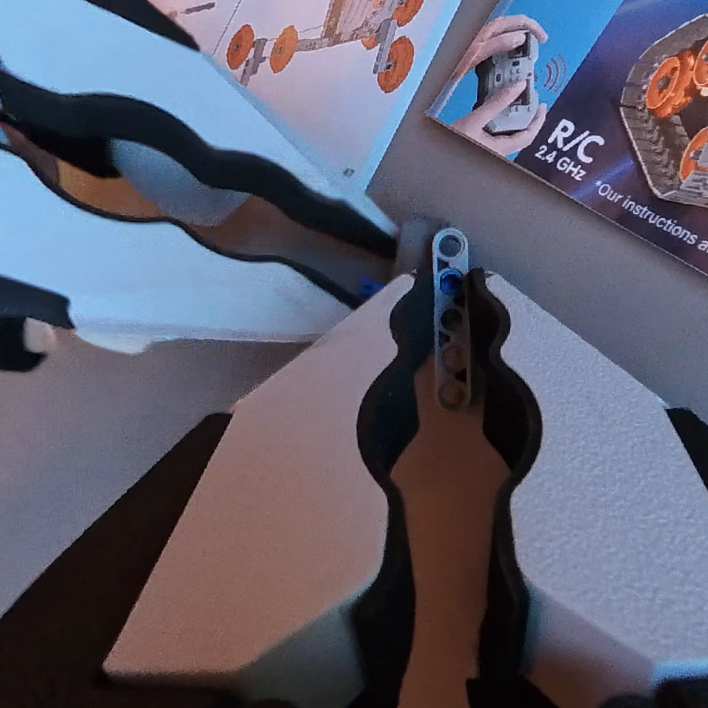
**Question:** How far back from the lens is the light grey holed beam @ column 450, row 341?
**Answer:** around 14.8 cm

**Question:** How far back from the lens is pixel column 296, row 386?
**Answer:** around 10.3 cm

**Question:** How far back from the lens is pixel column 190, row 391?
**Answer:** around 22.4 cm

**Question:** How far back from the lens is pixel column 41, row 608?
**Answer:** around 7.6 cm

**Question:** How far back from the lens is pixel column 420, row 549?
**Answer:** around 15.3 cm

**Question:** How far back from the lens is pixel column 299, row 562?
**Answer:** around 7.7 cm

